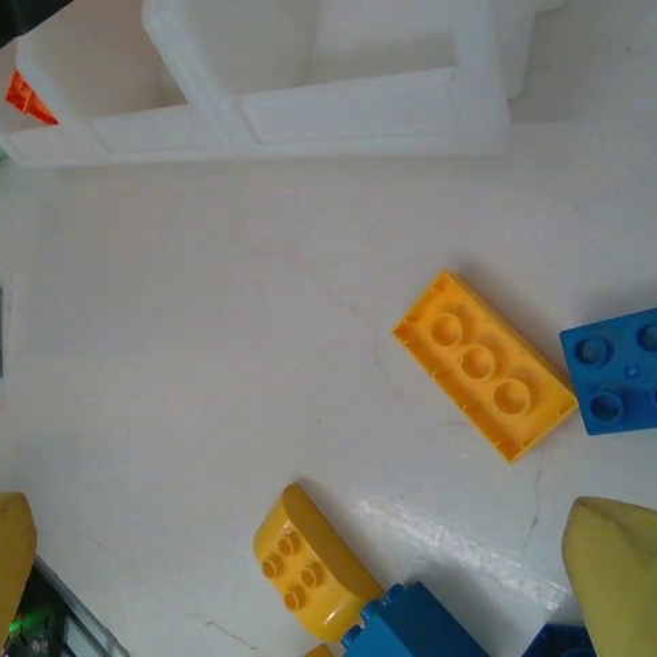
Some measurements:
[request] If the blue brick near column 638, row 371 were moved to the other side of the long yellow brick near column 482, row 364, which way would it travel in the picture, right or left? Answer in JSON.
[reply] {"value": "left"}
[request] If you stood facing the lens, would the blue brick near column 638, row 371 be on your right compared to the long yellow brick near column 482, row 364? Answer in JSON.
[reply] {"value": "no"}
